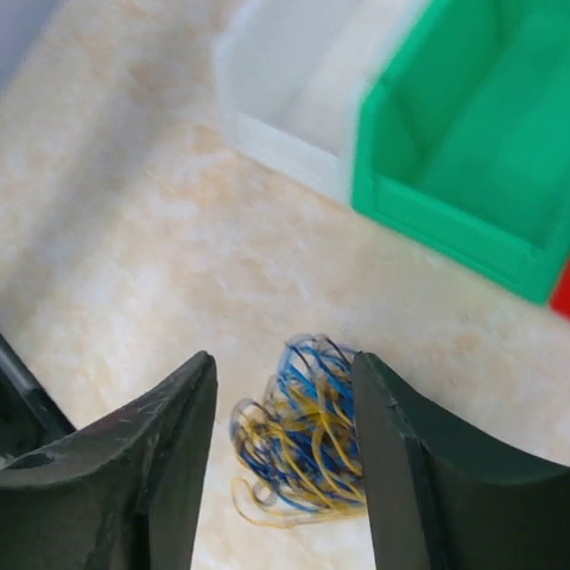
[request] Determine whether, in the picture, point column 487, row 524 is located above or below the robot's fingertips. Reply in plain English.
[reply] Point column 487, row 524 appears below the robot's fingertips in the picture.
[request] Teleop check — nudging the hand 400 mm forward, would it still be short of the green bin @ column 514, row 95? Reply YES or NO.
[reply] NO
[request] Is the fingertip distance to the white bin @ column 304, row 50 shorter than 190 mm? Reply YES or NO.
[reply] NO
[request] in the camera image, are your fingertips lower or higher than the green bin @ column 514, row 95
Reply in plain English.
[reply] The fingertips are lower in the camera image.
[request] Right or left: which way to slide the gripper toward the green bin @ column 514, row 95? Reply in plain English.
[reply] With respect to the fingers, the green bin @ column 514, row 95 is located on the right.
